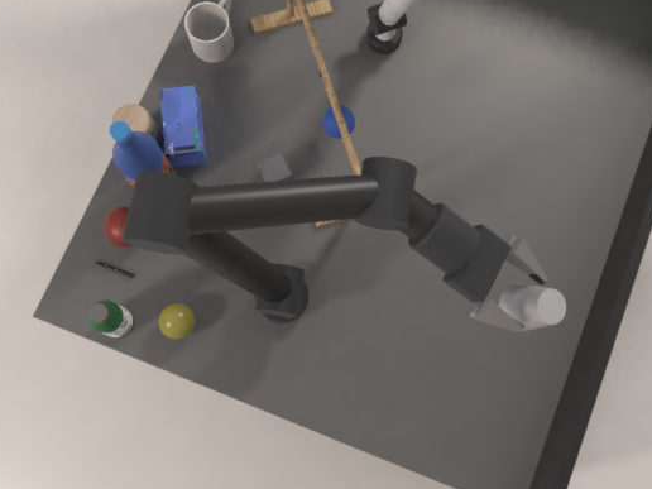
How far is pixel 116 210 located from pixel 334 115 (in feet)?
1.401

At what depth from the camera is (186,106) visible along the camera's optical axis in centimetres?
154.9

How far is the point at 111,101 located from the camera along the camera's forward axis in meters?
2.288

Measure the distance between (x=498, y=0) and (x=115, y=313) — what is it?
94.9cm

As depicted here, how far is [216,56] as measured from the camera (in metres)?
1.623

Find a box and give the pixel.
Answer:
(182, 126)

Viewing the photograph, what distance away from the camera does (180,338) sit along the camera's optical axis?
150.8 centimetres

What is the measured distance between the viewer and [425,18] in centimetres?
166.8

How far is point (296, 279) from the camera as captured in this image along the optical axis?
56.78 inches

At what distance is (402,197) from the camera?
1082 mm

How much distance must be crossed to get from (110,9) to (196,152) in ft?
3.272

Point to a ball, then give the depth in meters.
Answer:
(176, 321), 1.487 meters

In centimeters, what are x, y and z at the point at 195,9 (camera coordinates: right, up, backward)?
(-24.1, 43.4, -158.2)

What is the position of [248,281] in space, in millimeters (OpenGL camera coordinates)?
(-113, -53, -1258)

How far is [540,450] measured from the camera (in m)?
1.503

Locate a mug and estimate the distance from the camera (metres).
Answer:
(210, 28), 1.657 metres

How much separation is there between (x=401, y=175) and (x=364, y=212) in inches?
2.69
